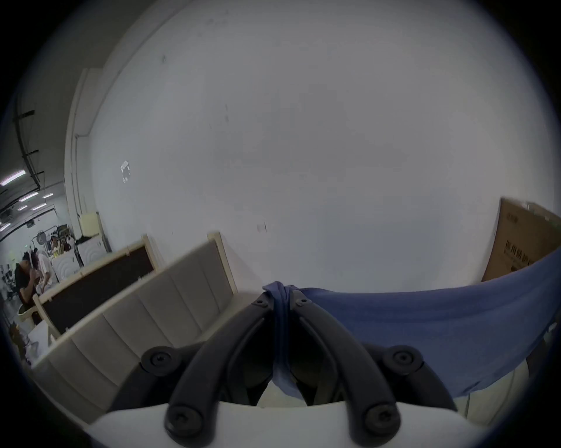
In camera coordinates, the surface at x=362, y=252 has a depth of 25.2 inches.
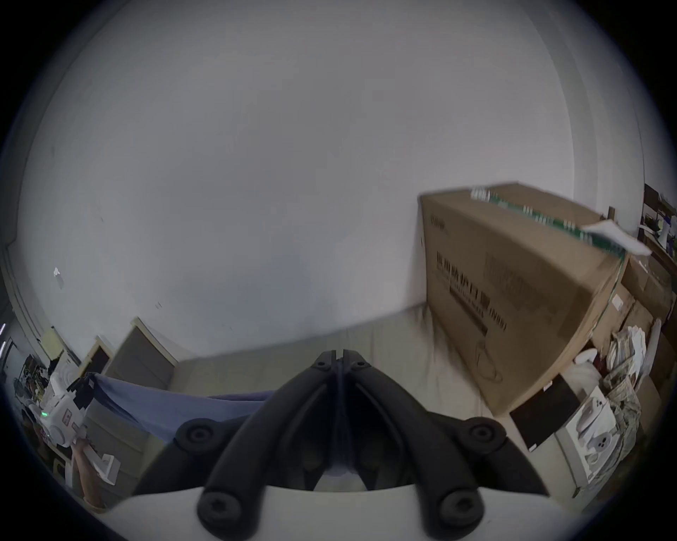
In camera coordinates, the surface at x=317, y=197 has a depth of 24.7 inches.
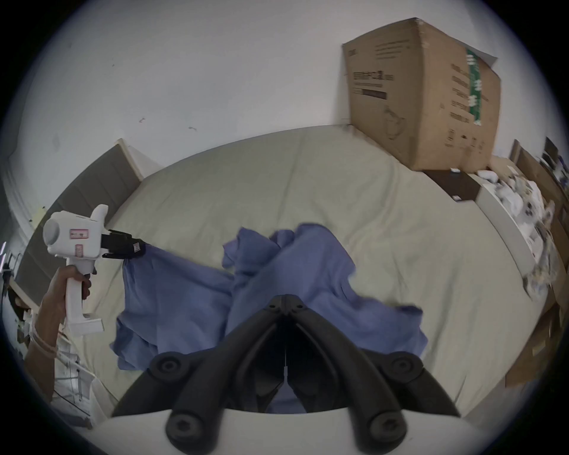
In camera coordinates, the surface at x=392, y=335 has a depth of 6.0 inches.
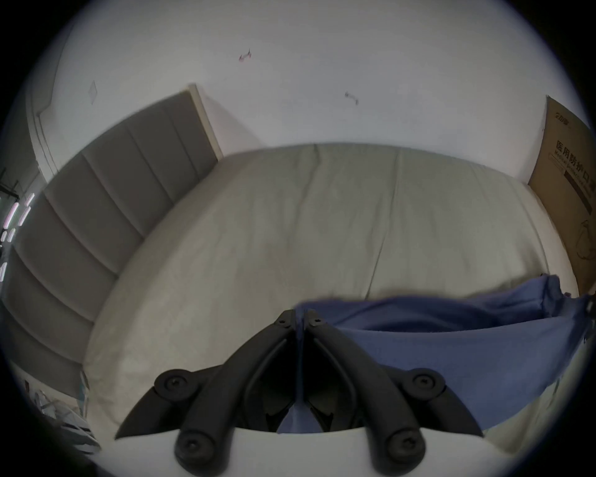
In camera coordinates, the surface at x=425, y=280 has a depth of 7.9 inches.
